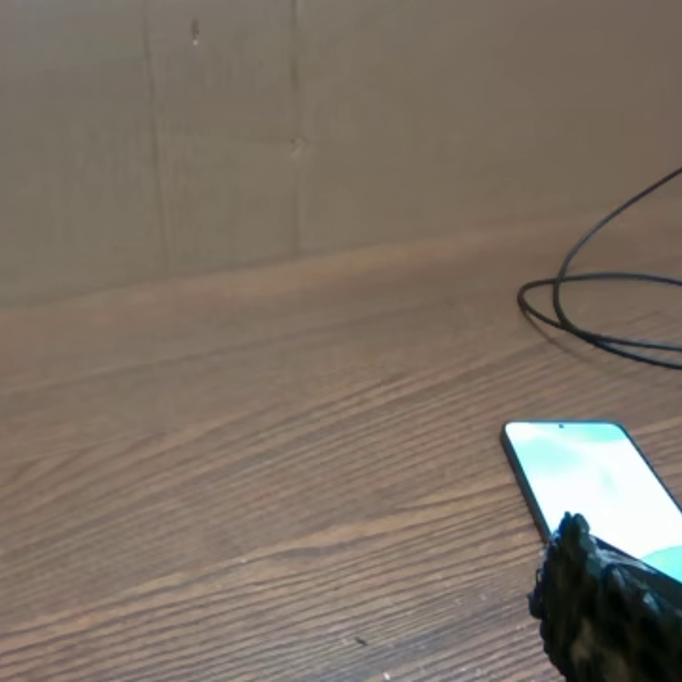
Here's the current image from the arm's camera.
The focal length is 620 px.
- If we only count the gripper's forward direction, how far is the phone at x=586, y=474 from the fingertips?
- Roughly 0.210 meters
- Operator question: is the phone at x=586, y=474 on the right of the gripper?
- Yes
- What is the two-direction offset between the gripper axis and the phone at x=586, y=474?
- 0.185 meters right; 0.148 meters down
